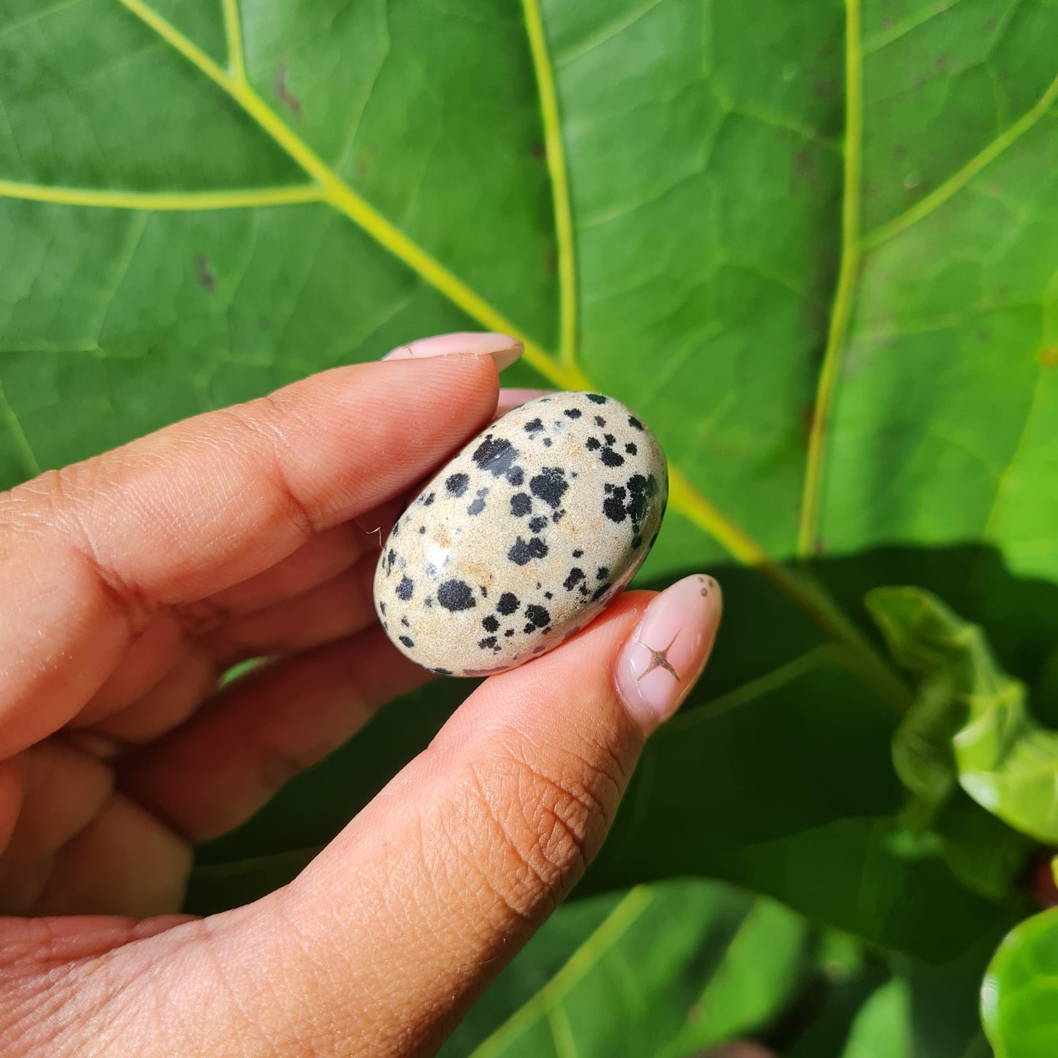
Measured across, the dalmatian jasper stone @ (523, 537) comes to 2cm.
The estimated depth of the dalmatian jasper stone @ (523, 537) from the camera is 11cm.
